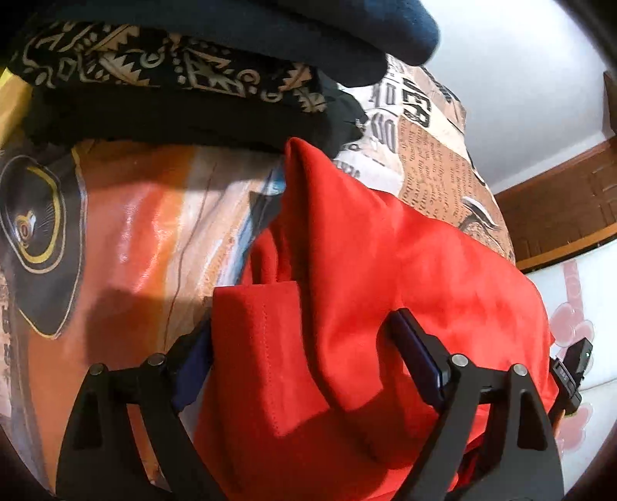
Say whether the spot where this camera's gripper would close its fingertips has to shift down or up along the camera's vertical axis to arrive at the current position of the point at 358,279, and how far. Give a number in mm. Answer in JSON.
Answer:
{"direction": "up", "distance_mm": 22}

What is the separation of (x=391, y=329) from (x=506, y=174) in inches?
93.44

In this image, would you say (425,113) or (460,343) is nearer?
(460,343)

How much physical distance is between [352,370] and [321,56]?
13.5 cm

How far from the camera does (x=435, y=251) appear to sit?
12.5 cm

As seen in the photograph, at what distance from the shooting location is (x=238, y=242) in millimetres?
125

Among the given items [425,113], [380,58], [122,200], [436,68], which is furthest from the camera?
[436,68]

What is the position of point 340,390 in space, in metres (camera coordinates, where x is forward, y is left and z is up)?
(0.082, -0.013, -0.057)

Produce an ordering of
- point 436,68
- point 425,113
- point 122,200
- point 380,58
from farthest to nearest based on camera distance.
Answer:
1. point 436,68
2. point 425,113
3. point 122,200
4. point 380,58

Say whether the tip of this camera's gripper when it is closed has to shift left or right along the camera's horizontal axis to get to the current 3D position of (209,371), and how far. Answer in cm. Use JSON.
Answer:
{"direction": "left", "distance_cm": 4.3}

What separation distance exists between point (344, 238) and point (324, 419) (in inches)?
3.02

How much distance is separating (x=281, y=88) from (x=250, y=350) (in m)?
0.123

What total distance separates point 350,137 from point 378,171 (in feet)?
0.113

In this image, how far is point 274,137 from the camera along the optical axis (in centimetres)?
14.1

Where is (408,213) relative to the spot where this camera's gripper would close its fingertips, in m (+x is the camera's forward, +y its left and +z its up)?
(0.002, -0.060, 0.056)

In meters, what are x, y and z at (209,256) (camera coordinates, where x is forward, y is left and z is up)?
(0.119, 0.053, -0.004)

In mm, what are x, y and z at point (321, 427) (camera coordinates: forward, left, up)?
(75, -5, -71)

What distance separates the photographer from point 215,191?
0.146 meters

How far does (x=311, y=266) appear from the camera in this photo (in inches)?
3.74

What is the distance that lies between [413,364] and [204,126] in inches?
6.54

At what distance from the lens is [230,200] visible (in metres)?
0.138

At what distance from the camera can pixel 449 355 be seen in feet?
0.236

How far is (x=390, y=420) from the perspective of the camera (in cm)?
7.8

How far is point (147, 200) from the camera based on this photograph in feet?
0.400

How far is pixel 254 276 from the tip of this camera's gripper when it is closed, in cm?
3.9

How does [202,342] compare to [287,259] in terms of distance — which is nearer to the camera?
[202,342]
